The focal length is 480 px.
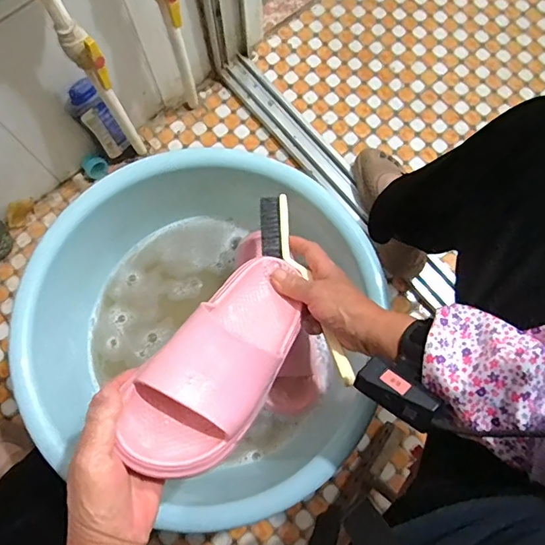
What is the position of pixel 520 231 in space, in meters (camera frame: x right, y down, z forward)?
(0.207, -0.034, 0.398)

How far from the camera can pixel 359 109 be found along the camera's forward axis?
3.086 feet

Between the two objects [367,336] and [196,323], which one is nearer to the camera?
[196,323]

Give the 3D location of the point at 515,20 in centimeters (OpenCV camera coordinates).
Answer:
(48.3, -50.2, 94.6)

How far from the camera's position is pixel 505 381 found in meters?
0.353

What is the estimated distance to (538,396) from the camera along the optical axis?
0.344 metres

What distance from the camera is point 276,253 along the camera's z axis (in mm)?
537

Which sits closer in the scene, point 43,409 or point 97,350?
point 43,409

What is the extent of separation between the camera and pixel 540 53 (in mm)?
928

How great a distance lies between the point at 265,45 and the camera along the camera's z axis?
96.7 centimetres

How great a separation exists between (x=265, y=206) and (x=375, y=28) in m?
0.624

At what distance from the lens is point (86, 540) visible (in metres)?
0.328

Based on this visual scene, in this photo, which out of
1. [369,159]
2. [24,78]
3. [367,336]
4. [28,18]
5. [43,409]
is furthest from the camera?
[369,159]

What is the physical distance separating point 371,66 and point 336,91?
0.299 ft

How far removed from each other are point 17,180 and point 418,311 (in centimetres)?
74.1

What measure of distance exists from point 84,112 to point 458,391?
684 millimetres

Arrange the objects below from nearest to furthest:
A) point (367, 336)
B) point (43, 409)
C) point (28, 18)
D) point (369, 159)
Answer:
point (367, 336), point (43, 409), point (28, 18), point (369, 159)

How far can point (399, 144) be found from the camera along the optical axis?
91.7cm

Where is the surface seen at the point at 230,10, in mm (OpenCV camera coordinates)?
(-71, -445, 810)

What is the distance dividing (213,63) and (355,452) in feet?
2.471

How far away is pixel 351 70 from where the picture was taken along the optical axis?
0.960 metres

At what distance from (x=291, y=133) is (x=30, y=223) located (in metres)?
0.523

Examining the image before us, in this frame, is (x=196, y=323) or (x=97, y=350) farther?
(x=97, y=350)
